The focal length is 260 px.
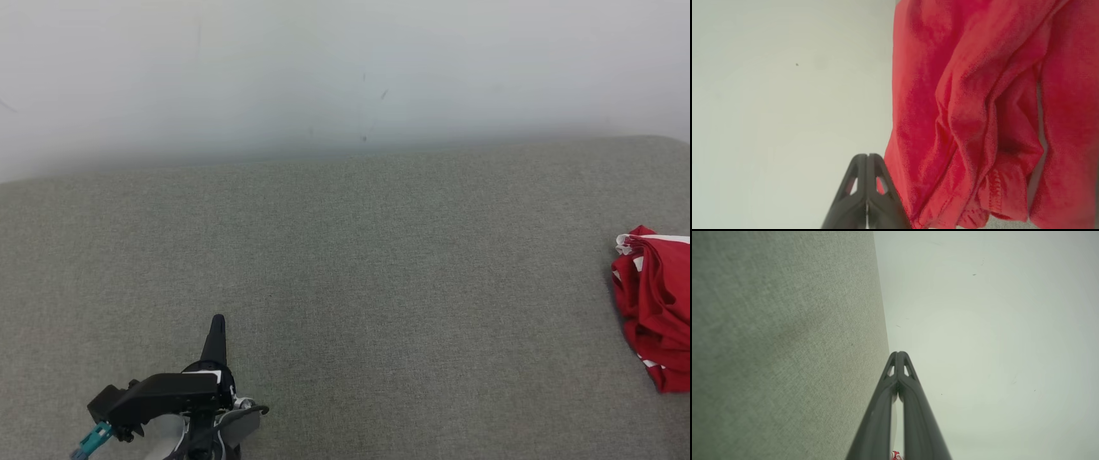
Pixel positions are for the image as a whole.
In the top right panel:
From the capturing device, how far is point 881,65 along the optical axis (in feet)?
1.925

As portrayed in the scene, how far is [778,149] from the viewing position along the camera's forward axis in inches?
22.35

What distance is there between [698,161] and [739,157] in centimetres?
8.9

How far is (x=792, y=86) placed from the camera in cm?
55.6

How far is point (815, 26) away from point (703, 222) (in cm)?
53.1

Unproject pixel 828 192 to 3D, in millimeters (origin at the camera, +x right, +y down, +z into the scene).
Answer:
(-166, 192, 603)

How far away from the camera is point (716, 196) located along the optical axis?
0.550m

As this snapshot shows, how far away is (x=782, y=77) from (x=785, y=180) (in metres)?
0.239

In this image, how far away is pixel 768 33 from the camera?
53.4 centimetres

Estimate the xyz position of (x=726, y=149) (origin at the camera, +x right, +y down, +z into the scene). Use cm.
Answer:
(-38.4, 8.0, 54.4)

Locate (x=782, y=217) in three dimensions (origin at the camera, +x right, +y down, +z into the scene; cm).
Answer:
(-27.9, 25.1, 58.9)

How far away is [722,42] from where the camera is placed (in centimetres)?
51.6

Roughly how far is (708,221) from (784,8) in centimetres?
52.6

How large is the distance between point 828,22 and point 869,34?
91mm

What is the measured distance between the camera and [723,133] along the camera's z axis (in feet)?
1.764

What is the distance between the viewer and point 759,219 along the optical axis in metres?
0.579

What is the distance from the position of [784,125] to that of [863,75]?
0.703ft

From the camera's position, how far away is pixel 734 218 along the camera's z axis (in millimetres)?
565
